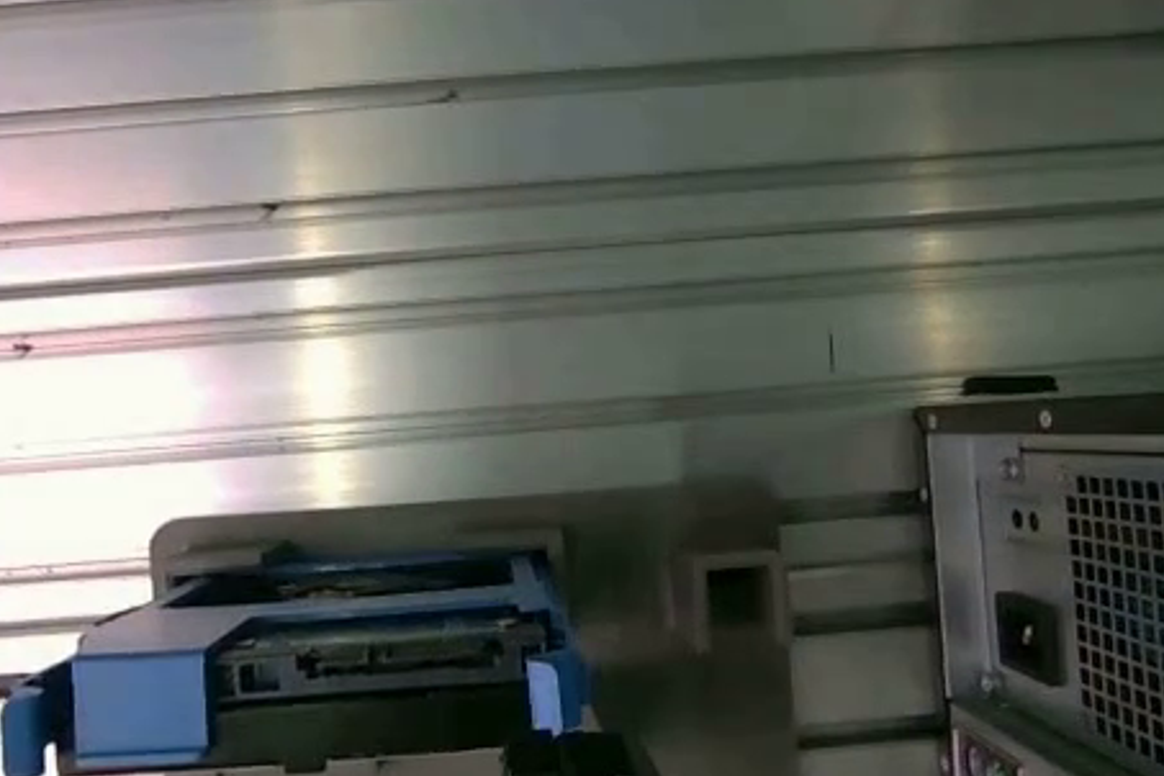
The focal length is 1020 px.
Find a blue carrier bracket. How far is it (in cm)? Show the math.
Pixel: (399, 630)
Edges: (26, 679), (568, 626)
Span in pixels = √((568 − 26)² + (679 − 626)²) = 545 px
Real span ≈ 11.1 cm
Distance from the camera = focal length × real span / span in pixels = 1020 × 11.1 / 545 = 20.8 cm
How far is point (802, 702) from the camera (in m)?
0.358
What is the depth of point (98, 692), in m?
0.199
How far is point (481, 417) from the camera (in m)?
0.363
